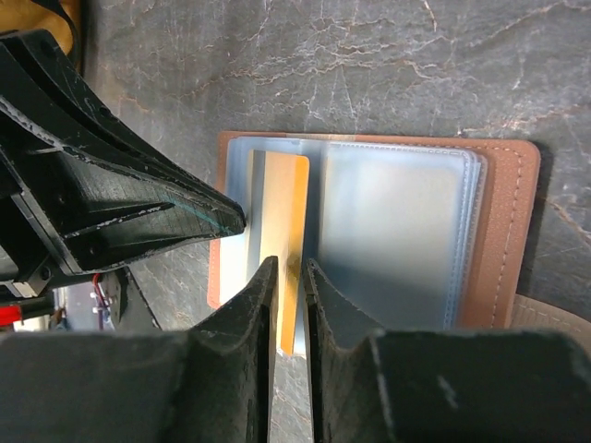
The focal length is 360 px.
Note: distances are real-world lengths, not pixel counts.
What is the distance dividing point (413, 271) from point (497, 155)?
42 mm

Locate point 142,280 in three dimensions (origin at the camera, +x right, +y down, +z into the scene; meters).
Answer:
(-0.152, 0.058, 0.363)

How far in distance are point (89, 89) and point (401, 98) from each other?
13.8cm

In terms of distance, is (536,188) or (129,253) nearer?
(536,188)

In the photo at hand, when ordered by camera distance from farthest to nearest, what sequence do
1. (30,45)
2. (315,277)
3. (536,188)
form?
(30,45) → (315,277) → (536,188)

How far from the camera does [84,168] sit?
155mm

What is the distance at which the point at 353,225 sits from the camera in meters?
0.131

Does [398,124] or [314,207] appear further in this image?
[314,207]

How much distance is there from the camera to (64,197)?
161 mm

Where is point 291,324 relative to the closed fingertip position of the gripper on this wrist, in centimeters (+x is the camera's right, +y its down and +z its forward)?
(0.1, 2.8, 1.3)

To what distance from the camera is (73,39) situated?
0.392m

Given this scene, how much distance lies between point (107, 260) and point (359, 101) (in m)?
0.139

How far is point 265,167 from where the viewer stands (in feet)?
0.554

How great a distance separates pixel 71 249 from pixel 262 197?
9.1 centimetres

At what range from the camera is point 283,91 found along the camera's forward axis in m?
0.166

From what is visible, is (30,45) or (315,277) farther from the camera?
(30,45)

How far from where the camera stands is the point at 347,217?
0.436 ft

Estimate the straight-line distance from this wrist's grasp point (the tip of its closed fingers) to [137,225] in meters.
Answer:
0.080

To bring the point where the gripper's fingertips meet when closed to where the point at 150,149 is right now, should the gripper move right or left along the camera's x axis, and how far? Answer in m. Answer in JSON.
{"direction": "left", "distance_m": 0.066}

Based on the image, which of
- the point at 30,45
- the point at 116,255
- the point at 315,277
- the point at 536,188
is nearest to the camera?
the point at 536,188

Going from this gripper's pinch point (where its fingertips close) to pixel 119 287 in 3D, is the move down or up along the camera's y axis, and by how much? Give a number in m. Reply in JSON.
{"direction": "down", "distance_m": 0.054}

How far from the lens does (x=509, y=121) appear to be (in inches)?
3.80

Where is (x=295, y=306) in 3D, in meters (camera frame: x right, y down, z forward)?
(0.000, 0.037, 0.160)

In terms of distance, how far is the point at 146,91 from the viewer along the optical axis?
0.294 metres

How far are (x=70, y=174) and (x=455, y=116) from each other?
0.155 meters

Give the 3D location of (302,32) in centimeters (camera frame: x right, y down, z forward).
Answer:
(0.4, -8.0, 15.2)

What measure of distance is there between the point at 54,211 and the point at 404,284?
5.81 inches
